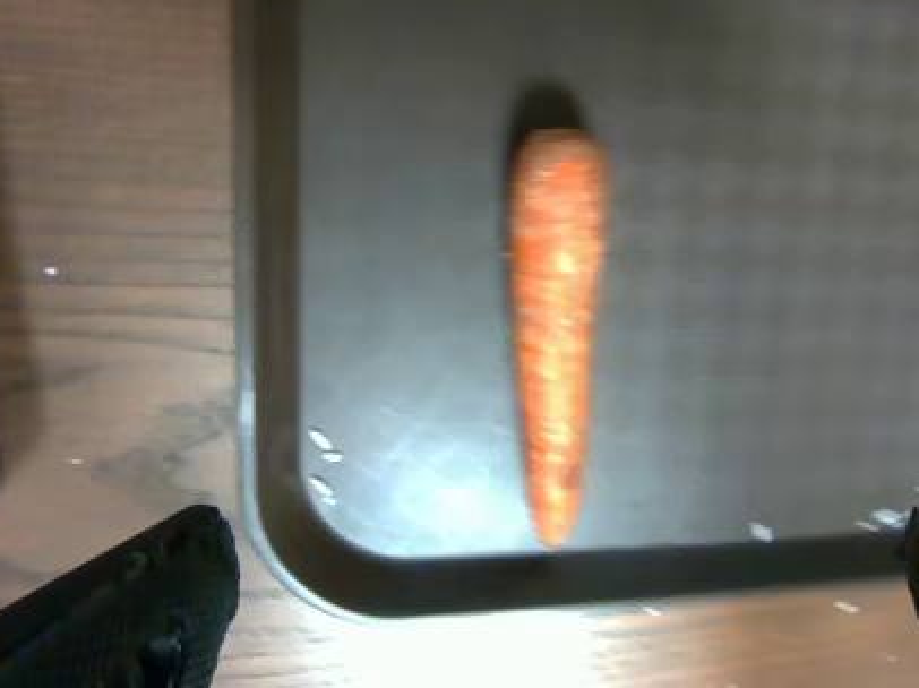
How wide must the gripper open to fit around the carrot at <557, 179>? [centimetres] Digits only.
2.2
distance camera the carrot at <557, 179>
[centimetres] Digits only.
19.6
